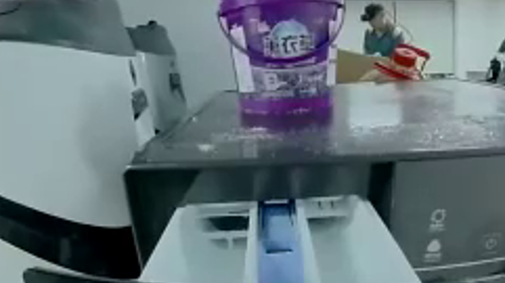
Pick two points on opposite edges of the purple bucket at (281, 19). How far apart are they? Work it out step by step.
Real size ~ 13.0 cm
Edges: (231, 42), (332, 42)
Size in the image = 332 - 231 = 101 px
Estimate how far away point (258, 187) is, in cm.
23.4
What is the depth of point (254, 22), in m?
0.37
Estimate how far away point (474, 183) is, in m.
0.21
